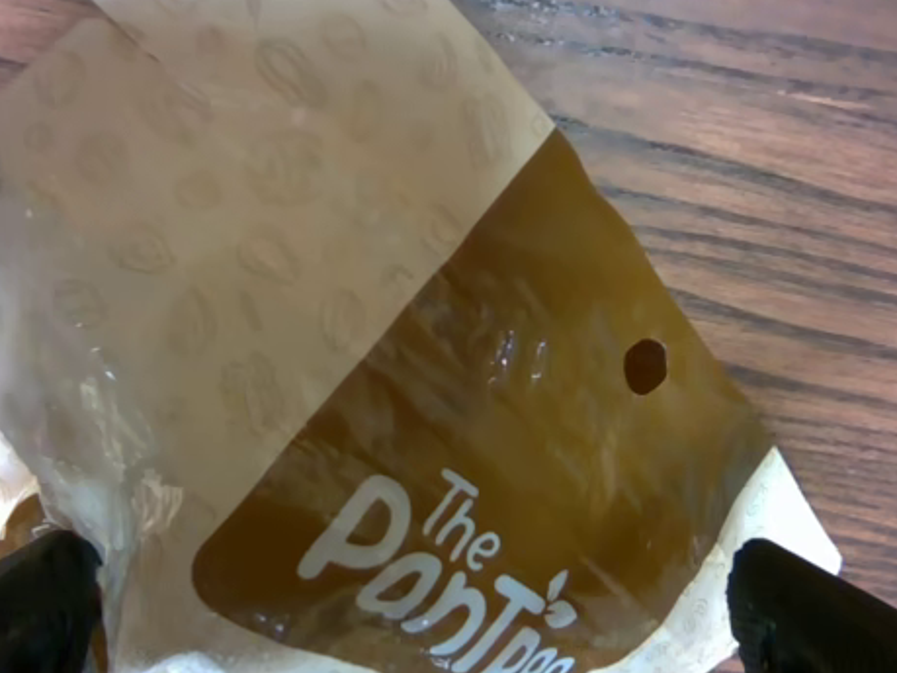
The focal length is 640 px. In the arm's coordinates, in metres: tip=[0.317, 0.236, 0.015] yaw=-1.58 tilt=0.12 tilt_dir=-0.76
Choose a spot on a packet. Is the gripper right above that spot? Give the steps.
Packet: pixel (346, 380)
Where the gripper would land: (425, 568)
Error right in the image ~ -0.010 m
Error up in the image ~ 0.033 m
Image right, in the arm's axes = (cos(yaw), sin(yaw)) = (cos(-1.58), sin(-1.58)) = (-0.009, -1.000)
Image up, in the arm's axes = (-sin(yaw), cos(yaw)) = (1.000, -0.009)
Move = error right * image right + error up * image up = -0.010 * (-0.009, -1.000) + 0.033 * (1.000, -0.009) = (0.033, 0.010) m
New position = tip + move = (0.317, 0.236) + (0.033, 0.010) = (0.350, 0.246) m
Distance to move = sqrt(0.033**2 + 0.010**2) = 0.034 m
Lined up (within 0.02 m)? 0.034 >= 0.02, so no
